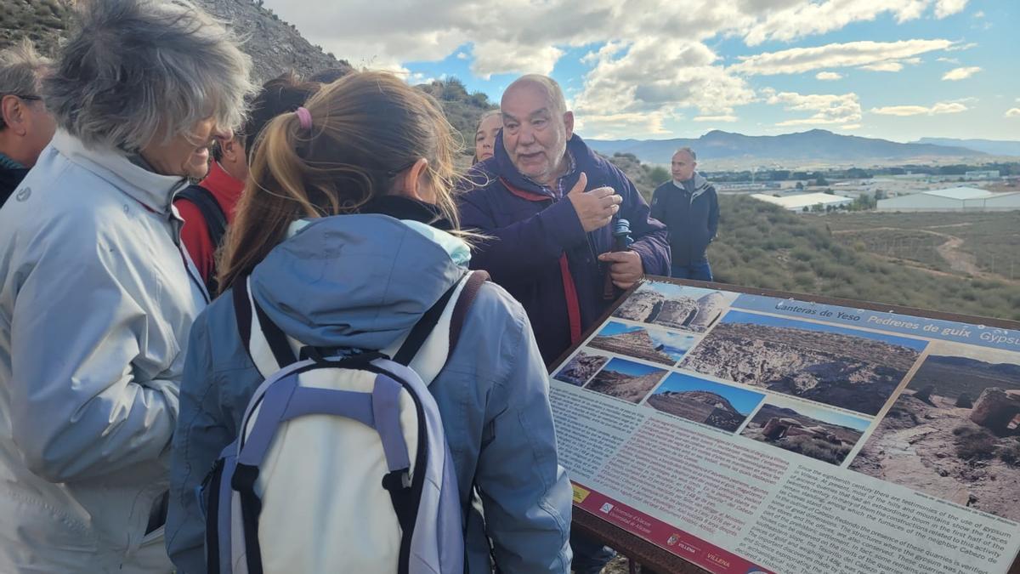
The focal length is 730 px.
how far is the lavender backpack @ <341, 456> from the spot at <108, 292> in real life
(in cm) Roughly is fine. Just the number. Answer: 51
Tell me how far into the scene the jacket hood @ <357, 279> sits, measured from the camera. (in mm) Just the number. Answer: 892
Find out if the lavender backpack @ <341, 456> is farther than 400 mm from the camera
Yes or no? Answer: Yes
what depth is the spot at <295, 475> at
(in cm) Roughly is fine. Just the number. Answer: 88
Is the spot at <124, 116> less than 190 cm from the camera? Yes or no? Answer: Yes
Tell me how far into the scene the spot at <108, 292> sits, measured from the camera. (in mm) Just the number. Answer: 1110
